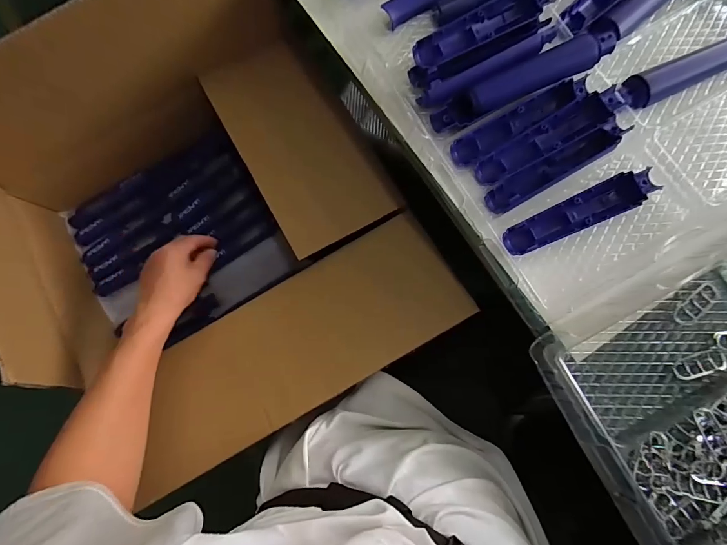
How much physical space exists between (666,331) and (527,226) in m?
0.175

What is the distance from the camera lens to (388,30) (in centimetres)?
45.3

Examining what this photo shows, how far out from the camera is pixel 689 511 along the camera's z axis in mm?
329

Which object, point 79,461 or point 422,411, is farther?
point 422,411

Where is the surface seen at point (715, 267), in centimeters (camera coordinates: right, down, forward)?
(36.5, -0.5, 37.3)

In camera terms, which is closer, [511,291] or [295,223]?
[511,291]

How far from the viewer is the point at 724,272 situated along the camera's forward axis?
0.376 metres

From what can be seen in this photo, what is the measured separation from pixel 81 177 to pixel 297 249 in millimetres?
459

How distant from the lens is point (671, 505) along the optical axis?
1.089 ft

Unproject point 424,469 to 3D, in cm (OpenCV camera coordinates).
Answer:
(6.4, 20.6, 37.8)

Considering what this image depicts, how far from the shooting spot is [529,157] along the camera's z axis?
1.308ft

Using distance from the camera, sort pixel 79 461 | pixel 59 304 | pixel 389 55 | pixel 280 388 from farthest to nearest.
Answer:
pixel 59 304
pixel 280 388
pixel 389 55
pixel 79 461

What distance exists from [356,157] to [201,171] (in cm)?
31.8

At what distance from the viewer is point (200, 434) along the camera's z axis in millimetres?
448

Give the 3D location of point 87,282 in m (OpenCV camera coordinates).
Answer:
(-0.495, 0.019, 0.654)

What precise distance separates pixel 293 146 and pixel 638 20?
47.4 cm

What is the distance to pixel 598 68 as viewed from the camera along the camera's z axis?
42.6 cm

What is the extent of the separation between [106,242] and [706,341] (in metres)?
0.877

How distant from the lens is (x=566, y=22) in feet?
1.409

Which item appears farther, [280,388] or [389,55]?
[280,388]

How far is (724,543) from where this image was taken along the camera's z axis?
32.0cm

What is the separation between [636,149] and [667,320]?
19.3cm

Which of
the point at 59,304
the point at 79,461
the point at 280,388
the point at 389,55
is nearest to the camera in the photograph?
the point at 79,461
